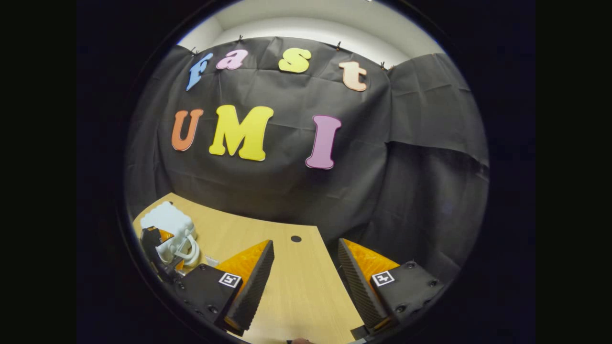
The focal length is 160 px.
From where this photo was taken, how far away is the point at (x=377, y=184)?
(1) 35 cm
(2) 95 cm
(3) 57 cm
Answer:
(2) 95 cm
From where this photo was taken, how far away is the point at (x=391, y=170)?
(1) 28 cm
(2) 15 cm
(3) 51 cm
(4) 92 cm
Answer:
(4) 92 cm
From where this photo was taken, how far away is the point at (x=250, y=126)?
(1) 144 cm
(2) 34 cm
(3) 70 cm
(4) 293 cm
Answer:
(3) 70 cm
From where this photo was taken, how far away is the point at (x=322, y=133)?
(1) 77 cm
(2) 36 cm
Answer:
(1) 77 cm
From where this photo was taken, how far away is the point at (x=308, y=178)?
(1) 81 cm
(2) 40 cm
Answer:
(1) 81 cm
From where this photo was taken, how far away is the point at (x=327, y=237)?
(1) 92 cm
(2) 301 cm
(3) 137 cm
(4) 203 cm
Answer:
(1) 92 cm
What's the depth of the point at (x=202, y=172) in this frame?
(1) 114 cm
(2) 48 cm
(3) 74 cm
Answer:
(3) 74 cm
